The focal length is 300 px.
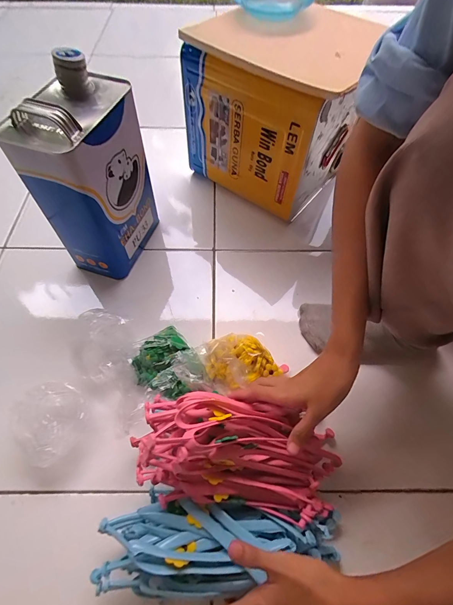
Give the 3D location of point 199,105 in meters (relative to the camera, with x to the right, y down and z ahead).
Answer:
(-0.046, -0.337, 0.523)

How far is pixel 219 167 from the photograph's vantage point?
592 millimetres

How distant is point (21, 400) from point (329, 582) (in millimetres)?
393

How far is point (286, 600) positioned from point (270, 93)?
0.616 m

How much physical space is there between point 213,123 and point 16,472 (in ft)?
1.986

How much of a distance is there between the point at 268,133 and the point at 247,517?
0.531 meters

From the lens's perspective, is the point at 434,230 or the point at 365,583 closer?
the point at 434,230

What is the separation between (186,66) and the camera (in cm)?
48.3

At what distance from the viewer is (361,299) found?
1.022 feet

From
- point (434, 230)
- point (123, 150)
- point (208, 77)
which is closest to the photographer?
point (434, 230)

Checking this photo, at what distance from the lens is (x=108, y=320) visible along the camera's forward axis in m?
0.410

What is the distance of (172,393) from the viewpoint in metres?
0.381

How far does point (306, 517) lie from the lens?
1.025 ft

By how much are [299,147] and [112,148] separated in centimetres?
27.2

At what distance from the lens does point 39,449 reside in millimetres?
358

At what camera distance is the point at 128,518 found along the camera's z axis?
29.2 centimetres

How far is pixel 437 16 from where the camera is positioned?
8.35 inches

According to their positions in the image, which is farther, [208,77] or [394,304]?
[208,77]

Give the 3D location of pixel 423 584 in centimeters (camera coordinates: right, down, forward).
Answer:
(15.4, 22.0, 22.7)

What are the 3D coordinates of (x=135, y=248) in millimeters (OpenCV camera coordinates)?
(-160, -94, 522)

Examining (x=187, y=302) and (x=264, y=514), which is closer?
(x=264, y=514)

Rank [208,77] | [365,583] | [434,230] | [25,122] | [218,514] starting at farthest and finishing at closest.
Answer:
[208,77] > [25,122] > [218,514] > [365,583] > [434,230]

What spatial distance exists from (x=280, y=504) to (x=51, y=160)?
0.454 metres
